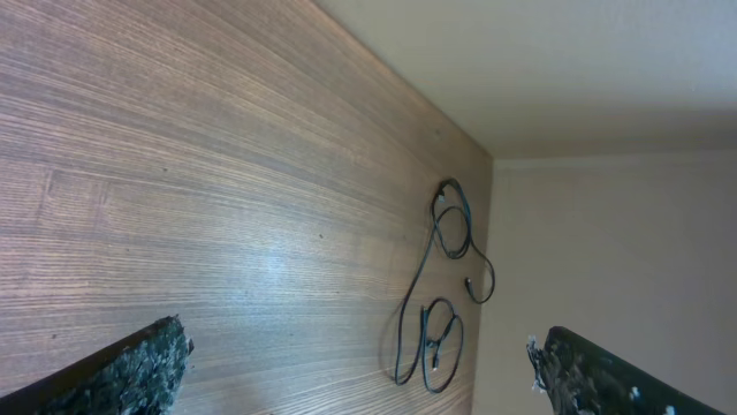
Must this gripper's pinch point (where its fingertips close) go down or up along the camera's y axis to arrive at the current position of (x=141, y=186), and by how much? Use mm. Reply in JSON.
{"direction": "up", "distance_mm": 53}

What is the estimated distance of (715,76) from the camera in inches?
21.83

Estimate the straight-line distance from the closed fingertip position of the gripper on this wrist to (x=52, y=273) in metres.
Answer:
0.299

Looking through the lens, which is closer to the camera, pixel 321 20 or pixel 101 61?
pixel 101 61

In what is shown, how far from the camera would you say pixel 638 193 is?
2.800 feet

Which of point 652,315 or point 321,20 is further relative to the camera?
point 652,315

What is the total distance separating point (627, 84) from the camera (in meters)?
0.602

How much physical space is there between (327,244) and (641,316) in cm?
74.4

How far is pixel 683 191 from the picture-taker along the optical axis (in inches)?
31.83

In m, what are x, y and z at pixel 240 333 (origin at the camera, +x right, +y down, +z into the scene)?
(-0.142, 0.137, 0.408)

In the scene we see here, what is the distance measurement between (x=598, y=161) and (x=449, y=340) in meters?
0.565

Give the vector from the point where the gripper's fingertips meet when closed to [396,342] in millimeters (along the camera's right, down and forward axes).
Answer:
(50, 206, 572)

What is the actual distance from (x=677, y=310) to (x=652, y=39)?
59.6 centimetres

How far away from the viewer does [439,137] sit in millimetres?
779

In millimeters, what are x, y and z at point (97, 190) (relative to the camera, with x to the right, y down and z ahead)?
(-219, -14, 298)

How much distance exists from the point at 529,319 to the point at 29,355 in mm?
950

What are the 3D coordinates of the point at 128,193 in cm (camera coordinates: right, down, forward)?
(-20.6, -1.3, 31.6)

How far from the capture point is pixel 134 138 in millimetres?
320

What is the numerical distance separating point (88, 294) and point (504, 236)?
0.924 meters

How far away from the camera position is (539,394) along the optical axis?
0.896 m

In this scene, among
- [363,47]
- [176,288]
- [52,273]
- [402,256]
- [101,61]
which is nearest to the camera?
[52,273]

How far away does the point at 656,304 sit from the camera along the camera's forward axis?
80.1 centimetres

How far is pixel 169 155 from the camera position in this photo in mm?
344

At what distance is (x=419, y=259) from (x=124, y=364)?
67.3cm

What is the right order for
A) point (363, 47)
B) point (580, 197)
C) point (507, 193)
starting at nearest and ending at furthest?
point (363, 47) → point (580, 197) → point (507, 193)

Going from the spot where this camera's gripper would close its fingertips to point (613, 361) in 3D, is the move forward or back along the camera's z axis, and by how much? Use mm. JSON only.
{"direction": "back", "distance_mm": 23}

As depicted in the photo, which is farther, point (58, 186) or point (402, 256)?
point (402, 256)
